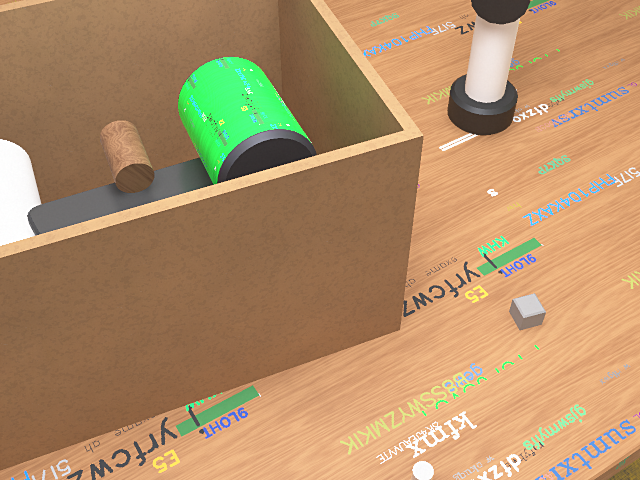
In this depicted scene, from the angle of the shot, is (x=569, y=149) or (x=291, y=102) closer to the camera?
(x=291, y=102)

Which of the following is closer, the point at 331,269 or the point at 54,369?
the point at 54,369

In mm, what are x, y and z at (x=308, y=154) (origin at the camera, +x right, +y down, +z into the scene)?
(-8, -59, 573)

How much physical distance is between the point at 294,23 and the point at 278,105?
0.473ft

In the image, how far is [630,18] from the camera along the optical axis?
100.7 cm

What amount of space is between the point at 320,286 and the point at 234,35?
25.7cm

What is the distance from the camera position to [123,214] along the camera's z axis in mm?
495

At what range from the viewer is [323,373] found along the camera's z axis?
2.224 feet

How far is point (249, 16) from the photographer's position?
725 mm

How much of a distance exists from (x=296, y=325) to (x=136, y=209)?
189 millimetres

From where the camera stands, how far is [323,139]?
28.34 inches

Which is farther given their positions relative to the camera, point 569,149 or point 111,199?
point 569,149

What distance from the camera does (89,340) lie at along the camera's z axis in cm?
55.6

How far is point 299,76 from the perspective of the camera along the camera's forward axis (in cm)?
73.2

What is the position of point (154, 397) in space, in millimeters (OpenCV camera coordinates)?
(-127, 120, 634)

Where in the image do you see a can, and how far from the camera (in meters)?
(239, 120), 0.564 meters

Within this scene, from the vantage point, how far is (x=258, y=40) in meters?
0.747

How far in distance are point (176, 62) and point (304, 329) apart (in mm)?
266
